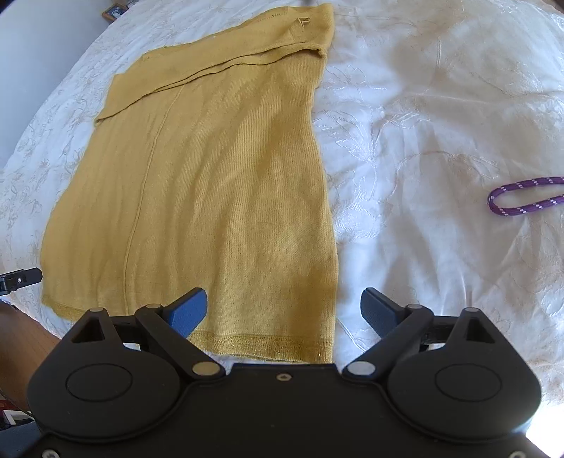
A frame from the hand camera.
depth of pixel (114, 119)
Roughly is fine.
Roughly 34 centimetres.
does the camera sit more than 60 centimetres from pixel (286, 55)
No
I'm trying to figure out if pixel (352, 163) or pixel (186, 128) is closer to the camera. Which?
Pixel (352, 163) is nearer.
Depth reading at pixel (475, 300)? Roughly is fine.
That's 13 centimetres.
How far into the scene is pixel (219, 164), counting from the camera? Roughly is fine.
Somewhere near 22 centimetres.
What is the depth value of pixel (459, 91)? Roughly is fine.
I'd say 18 centimetres.
